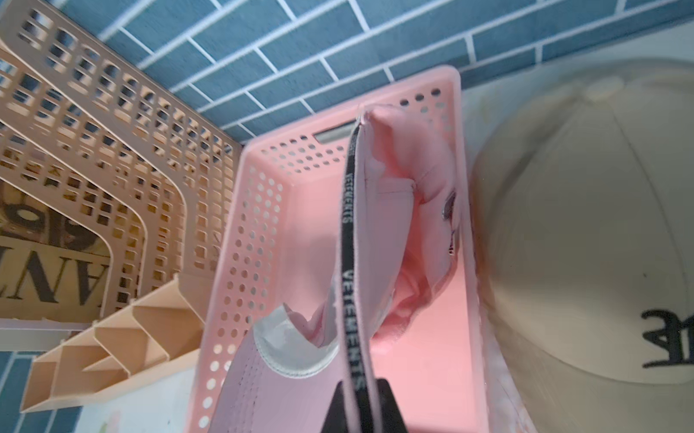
(1) Which is farther from the spot the photo was taken from, pixel (93, 235) or pixel (24, 54)?
Solution: Pixel (93, 235).
(2) How far is pixel (440, 15) from me, looking through this camera?
Solution: 0.292 m.
(3) Camera-to-pixel (606, 355) range?
Solution: 0.162 m.
(4) Estimate depth: pixel (24, 41).
Solution: 0.311 m.
(5) What distance separates pixel (337, 397) from the camera?
Solution: 0.082 m.
(6) How far is pixel (24, 54) from pixel (673, 416)?
Solution: 0.579 m.
(7) Find the depth of pixel (673, 416).
Solution: 0.155 m.
